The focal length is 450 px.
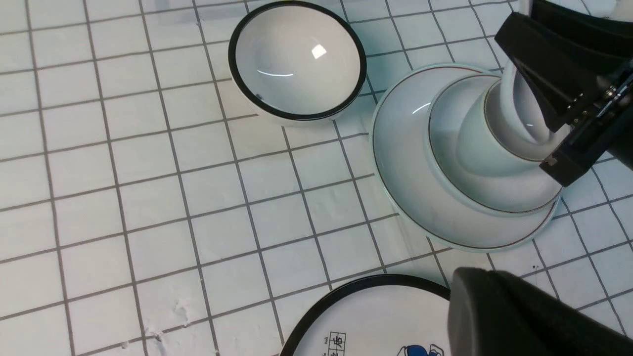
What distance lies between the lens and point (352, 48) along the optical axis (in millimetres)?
380

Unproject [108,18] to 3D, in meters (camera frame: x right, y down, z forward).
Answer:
(-0.189, -0.150, 0.406)

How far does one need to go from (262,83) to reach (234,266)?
15.2cm

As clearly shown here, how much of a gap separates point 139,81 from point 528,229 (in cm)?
36.0

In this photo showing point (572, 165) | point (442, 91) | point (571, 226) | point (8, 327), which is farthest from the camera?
point (571, 226)

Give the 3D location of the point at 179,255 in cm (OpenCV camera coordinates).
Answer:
(-10.7, 5.6, 34.7)

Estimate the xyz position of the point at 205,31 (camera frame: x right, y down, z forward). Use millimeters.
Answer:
(-104, -142, 418)

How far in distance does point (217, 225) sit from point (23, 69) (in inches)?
8.32

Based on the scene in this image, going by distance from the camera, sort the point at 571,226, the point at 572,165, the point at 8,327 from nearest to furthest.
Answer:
1. the point at 572,165
2. the point at 8,327
3. the point at 571,226

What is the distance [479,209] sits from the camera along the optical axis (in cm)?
35.6

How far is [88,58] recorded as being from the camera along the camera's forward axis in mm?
389

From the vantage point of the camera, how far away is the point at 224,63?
0.410 m

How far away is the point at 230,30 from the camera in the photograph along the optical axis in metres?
0.423

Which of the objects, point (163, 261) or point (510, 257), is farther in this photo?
point (510, 257)

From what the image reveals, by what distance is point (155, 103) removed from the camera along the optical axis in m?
0.386

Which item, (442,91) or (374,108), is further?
(374,108)

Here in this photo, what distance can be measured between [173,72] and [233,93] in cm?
5.6

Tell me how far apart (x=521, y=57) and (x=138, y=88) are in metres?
0.302

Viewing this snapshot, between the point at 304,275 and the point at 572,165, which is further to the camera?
the point at 304,275

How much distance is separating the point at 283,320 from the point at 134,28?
29.0 cm

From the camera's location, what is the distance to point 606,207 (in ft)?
1.409

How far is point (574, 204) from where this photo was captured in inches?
16.68

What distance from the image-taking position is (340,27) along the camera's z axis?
1.257ft
